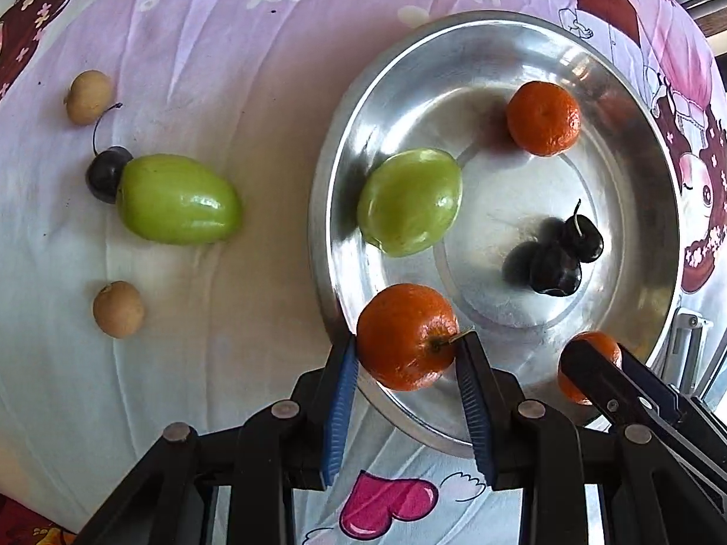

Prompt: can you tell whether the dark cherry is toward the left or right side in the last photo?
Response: right

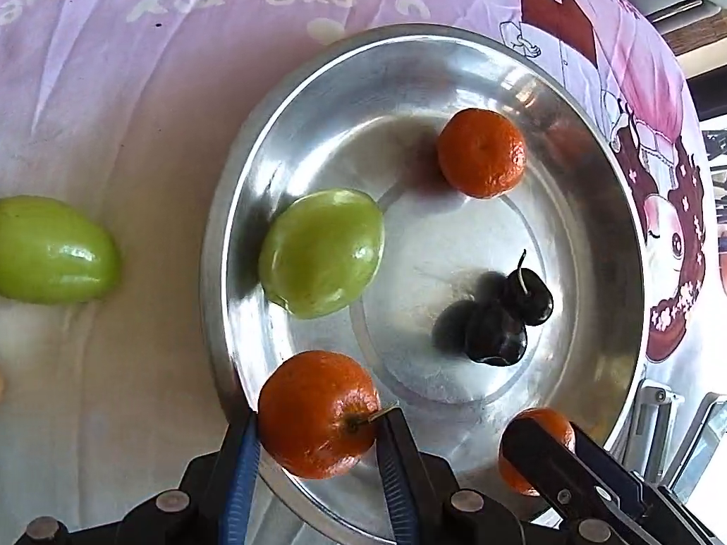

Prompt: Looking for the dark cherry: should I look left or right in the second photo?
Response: right

